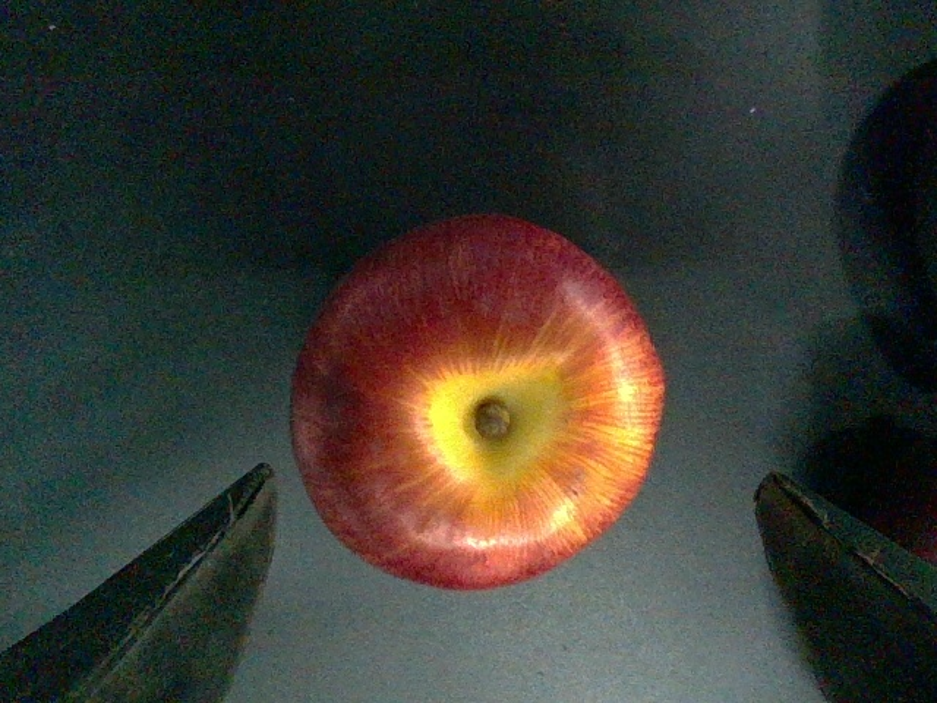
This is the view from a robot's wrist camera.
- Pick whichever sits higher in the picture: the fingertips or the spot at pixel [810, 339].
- The spot at pixel [810, 339] is higher in the picture.
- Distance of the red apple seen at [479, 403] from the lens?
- Roughly 3.9 in.
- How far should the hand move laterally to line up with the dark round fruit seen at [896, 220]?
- My estimate is 4.4 in to the right.
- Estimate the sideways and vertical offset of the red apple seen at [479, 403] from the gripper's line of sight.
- 0.2 in to the left and 0.5 in up.
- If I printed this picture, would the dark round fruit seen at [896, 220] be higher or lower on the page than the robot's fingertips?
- The dark round fruit seen at [896, 220] is higher in the picture.
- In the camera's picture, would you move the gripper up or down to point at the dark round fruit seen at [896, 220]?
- That's a move up.
